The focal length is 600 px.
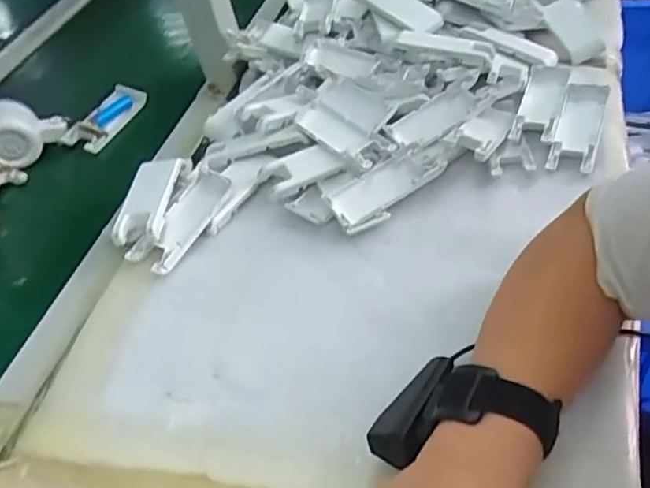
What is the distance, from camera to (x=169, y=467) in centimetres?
39.1

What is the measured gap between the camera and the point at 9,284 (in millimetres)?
614

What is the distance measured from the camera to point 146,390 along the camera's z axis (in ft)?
1.421

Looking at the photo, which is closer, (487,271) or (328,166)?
(487,271)

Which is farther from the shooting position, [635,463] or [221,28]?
[221,28]

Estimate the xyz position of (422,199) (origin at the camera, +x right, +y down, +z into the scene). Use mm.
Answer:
(84, -38, 508)

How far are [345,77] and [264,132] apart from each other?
0.099 meters

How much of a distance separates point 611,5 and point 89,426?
0.692m

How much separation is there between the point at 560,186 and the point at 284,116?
257 mm

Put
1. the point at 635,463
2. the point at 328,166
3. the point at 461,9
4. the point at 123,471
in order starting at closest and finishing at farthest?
the point at 635,463 < the point at 123,471 < the point at 328,166 < the point at 461,9

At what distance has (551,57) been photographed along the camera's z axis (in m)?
0.601

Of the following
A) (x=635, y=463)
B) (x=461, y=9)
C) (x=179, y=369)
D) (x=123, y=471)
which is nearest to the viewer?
(x=635, y=463)

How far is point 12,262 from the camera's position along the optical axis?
0.606 m

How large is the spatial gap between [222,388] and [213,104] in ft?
1.167

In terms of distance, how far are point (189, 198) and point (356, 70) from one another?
0.209 meters

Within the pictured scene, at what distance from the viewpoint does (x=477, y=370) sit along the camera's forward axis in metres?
0.320

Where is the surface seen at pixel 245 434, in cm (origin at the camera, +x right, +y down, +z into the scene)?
(-5.2, 12.7, 40.2)

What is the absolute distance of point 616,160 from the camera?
50.2cm

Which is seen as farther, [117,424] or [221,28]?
[221,28]

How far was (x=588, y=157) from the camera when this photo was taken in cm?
50.3

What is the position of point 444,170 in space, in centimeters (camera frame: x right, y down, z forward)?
(10.4, -6.3, 51.2)

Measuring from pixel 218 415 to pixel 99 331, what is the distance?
0.122m

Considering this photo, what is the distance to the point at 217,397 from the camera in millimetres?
425
